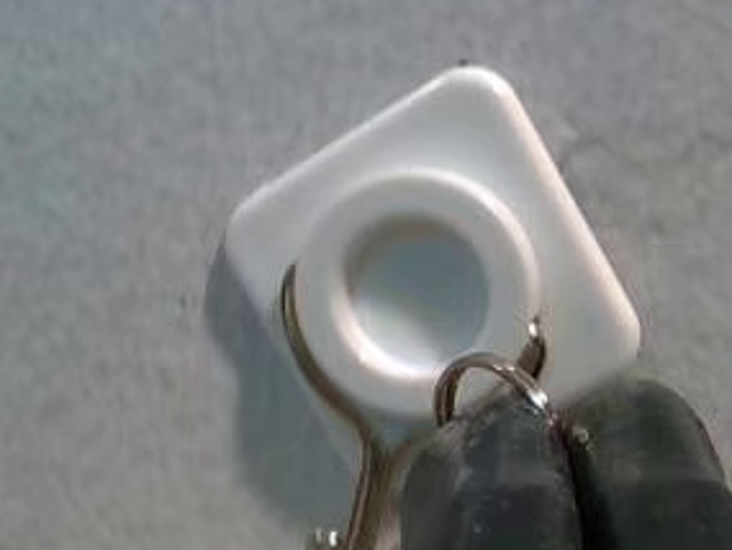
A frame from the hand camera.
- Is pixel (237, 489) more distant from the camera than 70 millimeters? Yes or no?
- yes
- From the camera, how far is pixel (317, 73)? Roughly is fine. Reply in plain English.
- Approximately 130 millimeters.
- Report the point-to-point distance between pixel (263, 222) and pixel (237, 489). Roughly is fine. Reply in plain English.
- It's about 37 millimeters.
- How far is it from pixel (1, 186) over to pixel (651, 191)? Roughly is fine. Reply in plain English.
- 86 millimeters or so.
